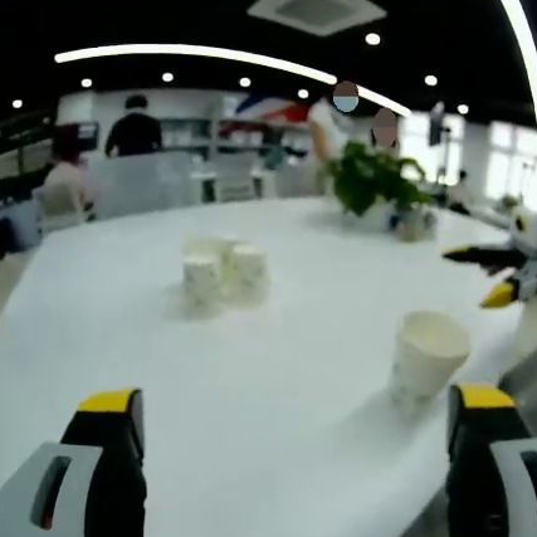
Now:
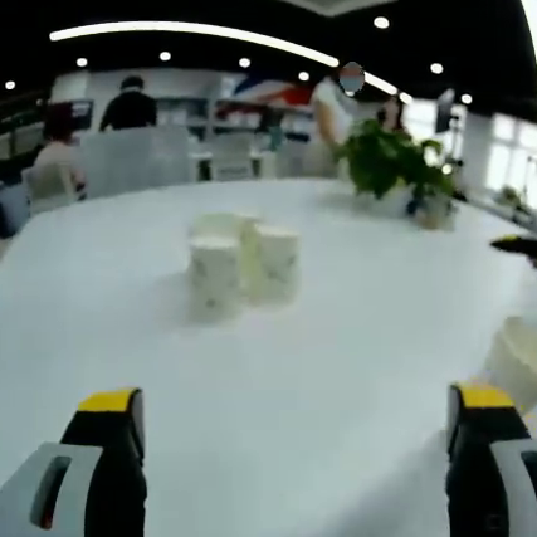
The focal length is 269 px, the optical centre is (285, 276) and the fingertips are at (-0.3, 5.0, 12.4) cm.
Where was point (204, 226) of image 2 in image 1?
[195, 248]
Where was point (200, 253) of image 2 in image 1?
[189, 268]
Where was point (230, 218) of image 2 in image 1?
[215, 241]
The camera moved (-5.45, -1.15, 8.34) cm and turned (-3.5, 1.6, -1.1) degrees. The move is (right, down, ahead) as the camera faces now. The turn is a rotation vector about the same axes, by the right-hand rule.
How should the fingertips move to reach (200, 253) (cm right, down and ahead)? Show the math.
In image 1: (189, 268)
Lens distortion: too large to triangulate
Estimated depth ≈ 24.8 cm
Right of the camera ≈ -8.2 cm
Down from the camera ≈ -2.2 cm
From the fingertips = (right, down, depth) − fingertips = (-8.2, -2.2, 24.8) − (-0.3, 5.0, 12.4) = (-7.9, -7.2, 12.4) cm
Between the fingers? no
